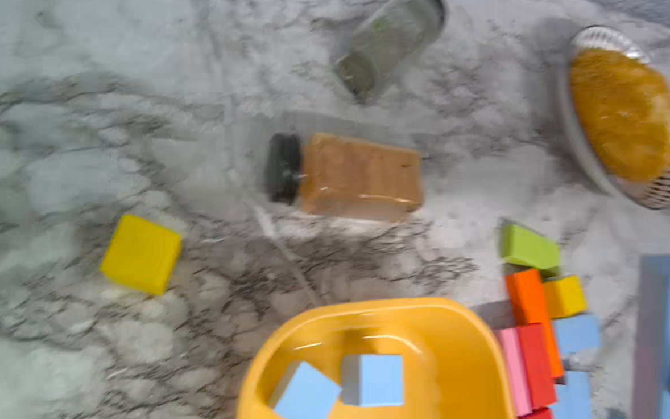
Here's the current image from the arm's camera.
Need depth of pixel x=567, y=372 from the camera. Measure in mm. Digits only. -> 309
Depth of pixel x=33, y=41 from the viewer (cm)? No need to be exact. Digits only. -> 24
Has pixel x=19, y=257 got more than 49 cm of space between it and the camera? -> no
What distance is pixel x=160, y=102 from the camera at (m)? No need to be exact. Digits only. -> 0.26
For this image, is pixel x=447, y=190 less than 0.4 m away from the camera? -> yes
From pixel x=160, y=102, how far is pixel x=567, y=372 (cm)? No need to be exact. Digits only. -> 37
